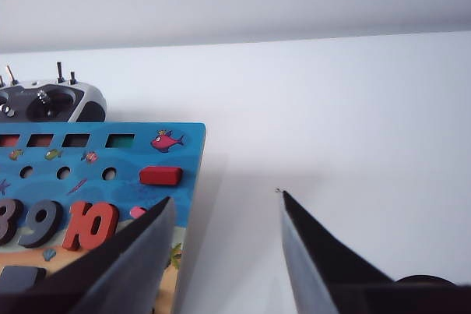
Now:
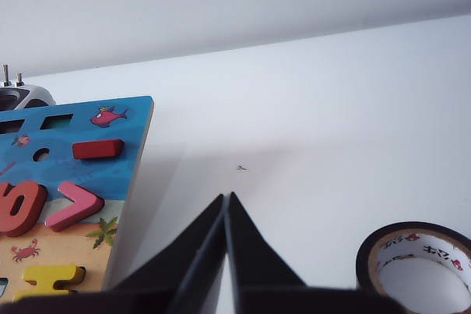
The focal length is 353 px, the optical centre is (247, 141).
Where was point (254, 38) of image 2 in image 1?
[290, 33]
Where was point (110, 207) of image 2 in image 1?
[174, 233]
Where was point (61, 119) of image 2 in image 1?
[123, 138]
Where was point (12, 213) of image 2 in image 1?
[92, 233]
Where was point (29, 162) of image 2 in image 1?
[98, 180]
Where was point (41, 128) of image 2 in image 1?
[106, 145]
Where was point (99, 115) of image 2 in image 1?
[158, 139]
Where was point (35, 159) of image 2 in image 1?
[104, 177]
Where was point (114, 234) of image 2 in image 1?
[179, 259]
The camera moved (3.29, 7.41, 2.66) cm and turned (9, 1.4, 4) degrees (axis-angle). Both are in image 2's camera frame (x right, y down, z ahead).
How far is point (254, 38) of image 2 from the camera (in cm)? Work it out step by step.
Match in image 1: (290, 33)
Lens distortion: small
Without the rotation = (290, 33) rotated by (-9, -1.4, -4) degrees = (274, 89)
Shift in y = 89 - 38 = 51 px
Pixels from centre = 89 - 141 = -52 px
Depth = (focal length * move down - pixels from centre * move ahead) / shift = (353 * 7.41 - (-52) * 2.66) / 51 = (2615.73 - (-138.32)) / 51 = 2754.05 / 51 = 54.0 cm
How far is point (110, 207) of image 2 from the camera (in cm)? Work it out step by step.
Match in image 1: (174, 233)
Lens distortion: small
Without the rotation = (174, 233) rotated by (-9, -1.4, -4) degrees = (170, 302)
Shift in y = 302 - 207 = 95 px
Pixels from centre = 302 - 141 = 161 px
Depth = (focal length * move down - pixels from centre * move ahead) / shift = (353 * 7.41 - 161 * 2.66) / 95 = (2615.73 - 428.26) / 95 = 2187.47 / 95 = 23.0 cm
